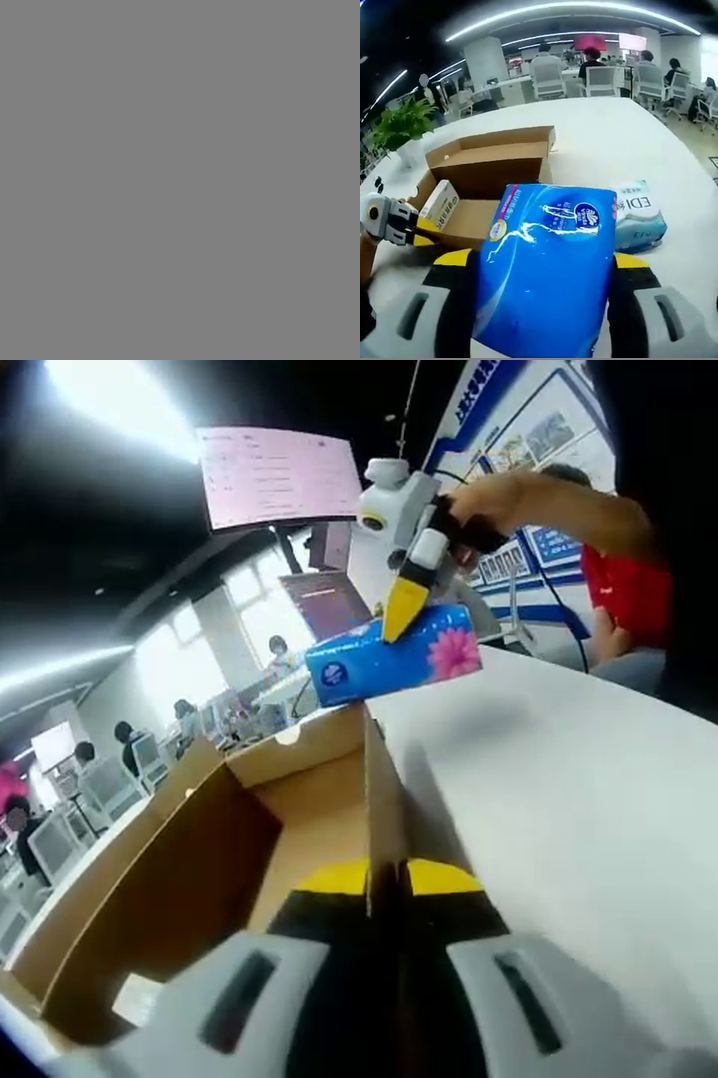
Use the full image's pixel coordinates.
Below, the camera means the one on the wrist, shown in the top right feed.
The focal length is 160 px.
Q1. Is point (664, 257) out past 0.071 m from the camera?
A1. yes

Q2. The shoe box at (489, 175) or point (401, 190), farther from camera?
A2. point (401, 190)

